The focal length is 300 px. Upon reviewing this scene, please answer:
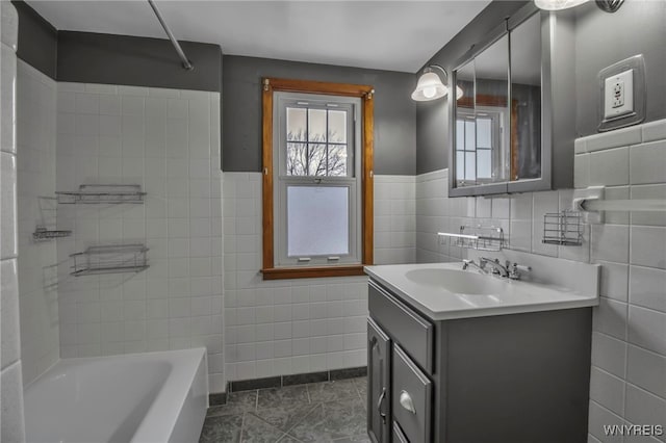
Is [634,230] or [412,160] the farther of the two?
[412,160]

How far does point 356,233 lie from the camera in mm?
2373

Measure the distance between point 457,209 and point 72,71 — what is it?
2.50m

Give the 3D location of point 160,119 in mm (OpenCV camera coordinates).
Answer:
(-1088, -648, 1920)

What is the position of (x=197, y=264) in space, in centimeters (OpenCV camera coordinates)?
(-89, 28, 199)

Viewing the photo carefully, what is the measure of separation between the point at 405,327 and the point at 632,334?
0.71m

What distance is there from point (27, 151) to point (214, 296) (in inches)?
50.0

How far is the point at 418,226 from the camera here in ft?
7.86

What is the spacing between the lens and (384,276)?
4.66 feet

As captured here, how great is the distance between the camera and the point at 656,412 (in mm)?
905

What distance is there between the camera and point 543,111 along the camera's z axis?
1.17 metres

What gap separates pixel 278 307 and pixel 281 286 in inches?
5.9

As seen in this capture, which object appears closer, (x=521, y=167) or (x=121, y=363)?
(x=521, y=167)

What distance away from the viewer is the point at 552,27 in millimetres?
1143

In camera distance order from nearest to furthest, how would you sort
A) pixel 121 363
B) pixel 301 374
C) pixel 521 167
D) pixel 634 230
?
pixel 634 230 → pixel 521 167 → pixel 121 363 → pixel 301 374

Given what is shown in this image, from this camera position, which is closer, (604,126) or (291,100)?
(604,126)

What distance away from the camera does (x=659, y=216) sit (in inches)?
35.4

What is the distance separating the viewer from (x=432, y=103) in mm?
2172

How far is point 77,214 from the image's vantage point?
6.06 feet

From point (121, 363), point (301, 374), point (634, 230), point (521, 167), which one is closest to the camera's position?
point (634, 230)

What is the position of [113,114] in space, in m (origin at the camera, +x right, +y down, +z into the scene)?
(-1.35, -0.66, 1.87)

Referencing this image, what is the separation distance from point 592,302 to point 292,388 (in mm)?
1874

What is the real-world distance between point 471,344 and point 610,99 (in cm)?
94
